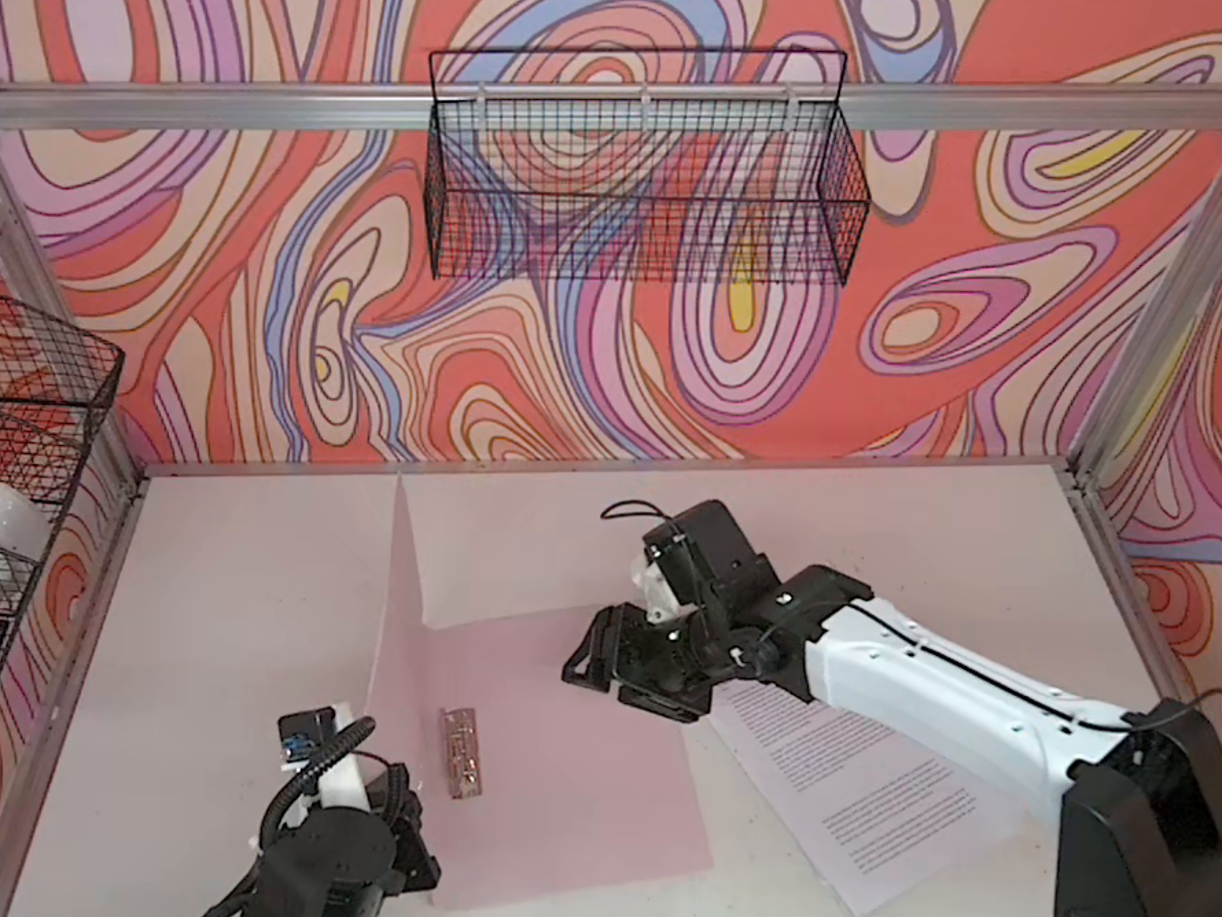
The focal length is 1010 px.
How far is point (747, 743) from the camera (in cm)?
99.1
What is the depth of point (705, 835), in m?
0.922
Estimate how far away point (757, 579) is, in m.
0.706
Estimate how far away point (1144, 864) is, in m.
0.472
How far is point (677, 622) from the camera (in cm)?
76.6
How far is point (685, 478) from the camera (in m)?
1.269
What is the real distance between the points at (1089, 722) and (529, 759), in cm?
56.0
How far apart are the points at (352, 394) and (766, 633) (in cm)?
71.5
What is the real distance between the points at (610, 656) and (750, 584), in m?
0.133
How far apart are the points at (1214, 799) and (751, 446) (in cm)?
82.1
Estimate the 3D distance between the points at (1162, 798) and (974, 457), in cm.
82.7
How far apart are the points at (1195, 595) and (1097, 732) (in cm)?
69.9
